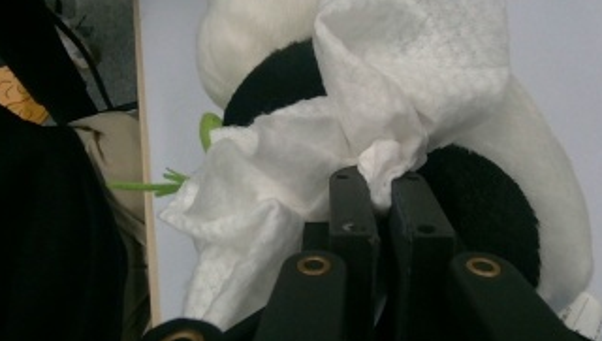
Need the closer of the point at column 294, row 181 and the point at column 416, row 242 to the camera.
the point at column 416, row 242
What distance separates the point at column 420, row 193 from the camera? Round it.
9 centimeters
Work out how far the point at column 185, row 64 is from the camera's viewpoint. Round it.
30 centimeters
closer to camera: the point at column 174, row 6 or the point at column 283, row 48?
the point at column 283, row 48
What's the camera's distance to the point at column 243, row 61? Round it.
16 centimeters
